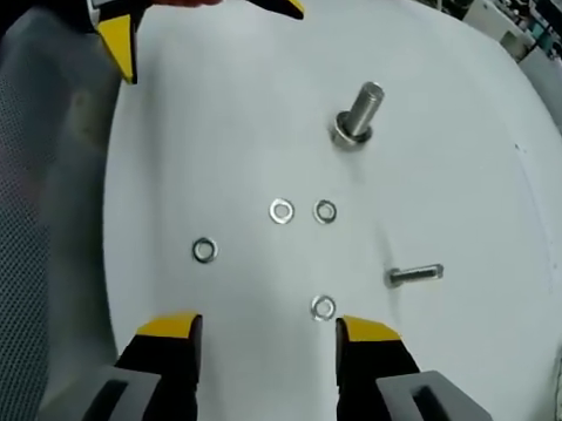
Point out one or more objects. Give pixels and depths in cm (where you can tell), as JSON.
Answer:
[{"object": "grey mesh chair", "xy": [2, 274]}, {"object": "washers", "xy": [282, 211], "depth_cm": 19.0}]

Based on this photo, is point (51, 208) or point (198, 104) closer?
point (51, 208)

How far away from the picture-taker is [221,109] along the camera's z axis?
0.216 metres

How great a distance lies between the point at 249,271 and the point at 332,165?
111mm

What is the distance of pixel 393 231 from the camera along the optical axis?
0.195 metres

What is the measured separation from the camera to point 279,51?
25.5 cm

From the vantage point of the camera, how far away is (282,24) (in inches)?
10.99

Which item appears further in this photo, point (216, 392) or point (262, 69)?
point (262, 69)

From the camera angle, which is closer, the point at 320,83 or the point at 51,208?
the point at 51,208

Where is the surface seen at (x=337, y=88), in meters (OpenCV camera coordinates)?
(0.063, -0.130, 0.241)

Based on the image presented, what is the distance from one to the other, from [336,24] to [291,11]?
21.7cm

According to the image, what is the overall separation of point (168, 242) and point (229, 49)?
0.231 metres

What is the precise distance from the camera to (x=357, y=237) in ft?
0.624

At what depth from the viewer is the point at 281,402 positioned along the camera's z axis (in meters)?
0.144

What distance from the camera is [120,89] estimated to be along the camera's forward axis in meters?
0.218

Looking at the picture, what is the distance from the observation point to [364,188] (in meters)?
0.205

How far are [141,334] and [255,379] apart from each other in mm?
107

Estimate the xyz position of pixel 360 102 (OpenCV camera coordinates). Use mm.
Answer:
(61, -81, 169)
